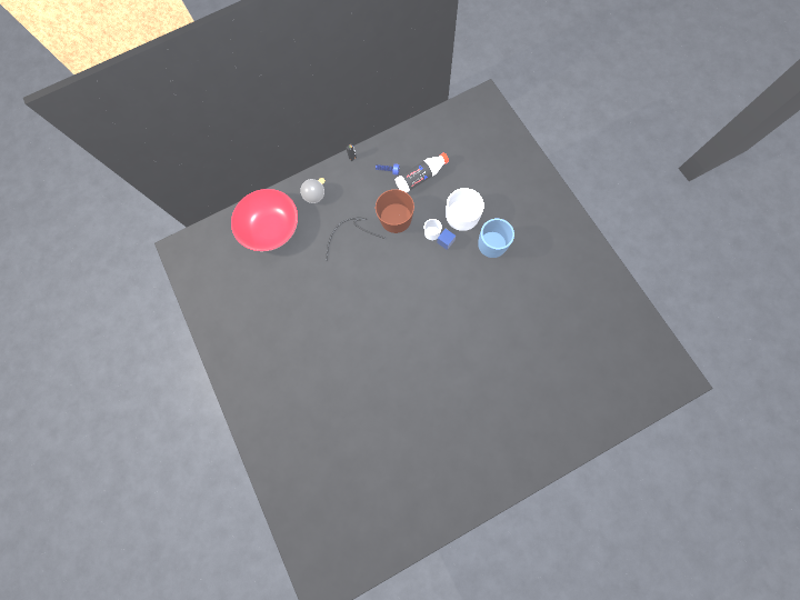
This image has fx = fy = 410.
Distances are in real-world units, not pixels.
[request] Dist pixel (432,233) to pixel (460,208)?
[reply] 10.9 centimeters
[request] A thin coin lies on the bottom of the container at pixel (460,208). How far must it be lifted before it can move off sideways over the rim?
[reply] 5.5 centimeters
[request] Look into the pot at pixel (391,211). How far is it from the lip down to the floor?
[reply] 6.6 centimeters
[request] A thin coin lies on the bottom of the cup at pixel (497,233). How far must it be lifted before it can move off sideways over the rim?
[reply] 7.0 centimeters
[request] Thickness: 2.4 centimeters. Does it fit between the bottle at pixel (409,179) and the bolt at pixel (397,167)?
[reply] no
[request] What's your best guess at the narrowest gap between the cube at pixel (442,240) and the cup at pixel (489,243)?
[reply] 6.2 centimeters
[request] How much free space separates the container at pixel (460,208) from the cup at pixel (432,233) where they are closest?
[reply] 2.8 centimeters
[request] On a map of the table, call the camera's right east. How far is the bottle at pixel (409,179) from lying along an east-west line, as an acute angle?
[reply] 34 degrees
